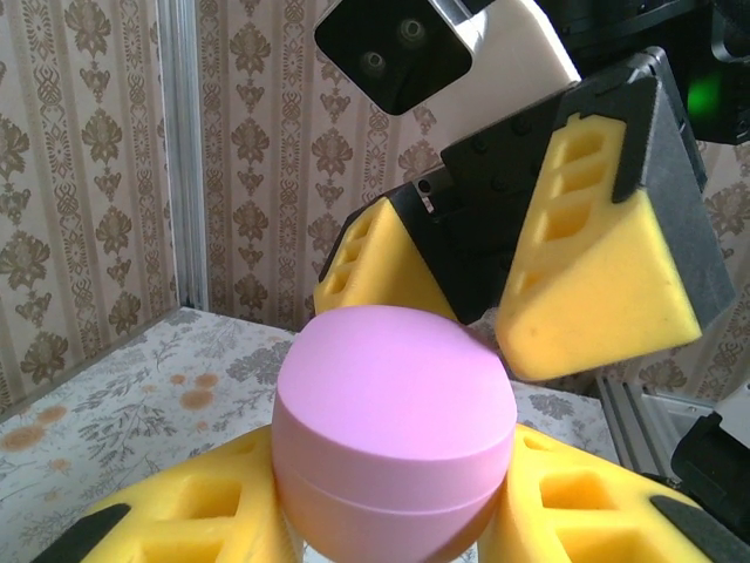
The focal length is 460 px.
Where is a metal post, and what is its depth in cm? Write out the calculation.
Position in the image: (189, 154)
Endpoints: (167, 156), (202, 154)
Apparent span = sqrt((202 - 167)^2 + (156 - 154)^2) = 35 px
Physical span ≈ 5.6 cm
Distance = focal length * physical span / apparent span = 460 * 5.6 / 35 = 73.6 cm
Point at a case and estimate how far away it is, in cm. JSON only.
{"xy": [393, 424], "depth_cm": 6.9}
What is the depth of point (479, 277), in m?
0.183
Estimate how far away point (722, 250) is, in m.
0.623
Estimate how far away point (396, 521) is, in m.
0.066
